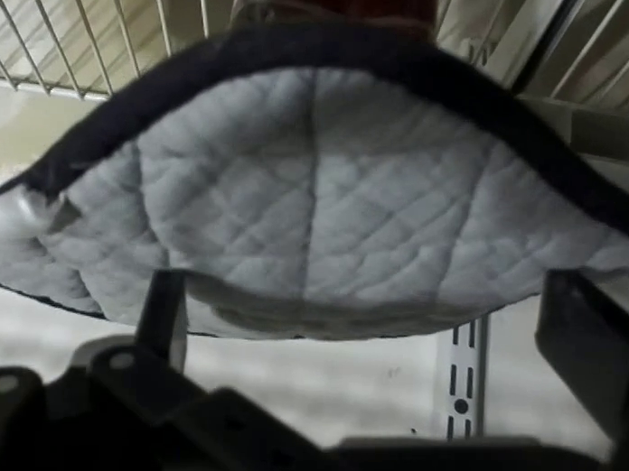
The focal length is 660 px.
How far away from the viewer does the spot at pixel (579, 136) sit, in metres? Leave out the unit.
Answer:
0.399
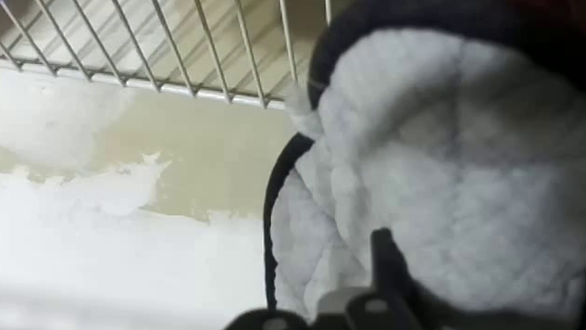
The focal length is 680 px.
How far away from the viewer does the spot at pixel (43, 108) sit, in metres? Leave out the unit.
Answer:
0.527
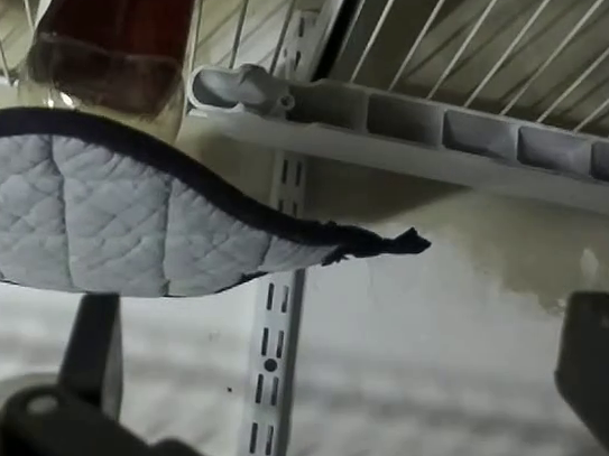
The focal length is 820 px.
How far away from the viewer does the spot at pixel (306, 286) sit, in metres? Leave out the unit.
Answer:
0.587
